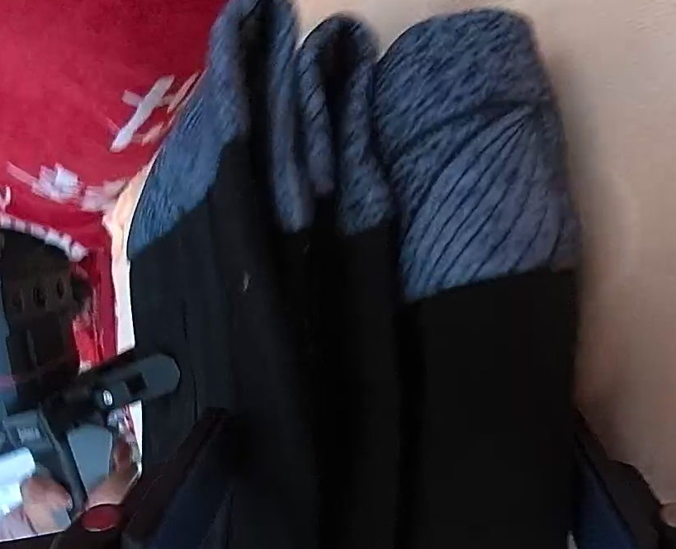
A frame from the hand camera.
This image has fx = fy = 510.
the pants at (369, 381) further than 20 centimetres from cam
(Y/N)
N
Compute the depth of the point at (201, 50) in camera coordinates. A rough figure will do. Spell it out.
twenty-six centimetres
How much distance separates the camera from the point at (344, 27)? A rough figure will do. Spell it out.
eleven centimetres
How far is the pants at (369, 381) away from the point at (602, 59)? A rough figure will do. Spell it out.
eight centimetres
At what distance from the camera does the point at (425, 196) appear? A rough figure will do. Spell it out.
nine centimetres
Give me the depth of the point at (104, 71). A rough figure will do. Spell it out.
twenty-eight centimetres
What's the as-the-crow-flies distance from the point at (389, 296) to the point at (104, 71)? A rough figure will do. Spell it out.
twenty-eight centimetres
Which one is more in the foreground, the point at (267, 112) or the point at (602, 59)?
the point at (602, 59)
